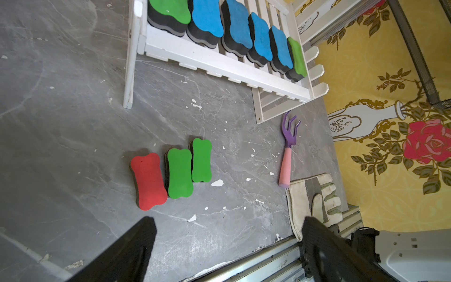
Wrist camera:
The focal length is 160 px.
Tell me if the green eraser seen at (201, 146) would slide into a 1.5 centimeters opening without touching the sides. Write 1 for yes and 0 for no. 0
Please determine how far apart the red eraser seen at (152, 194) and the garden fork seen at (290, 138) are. about 37.9 centimeters
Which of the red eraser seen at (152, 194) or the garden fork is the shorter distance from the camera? the red eraser
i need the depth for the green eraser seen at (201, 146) about 28.1 centimeters
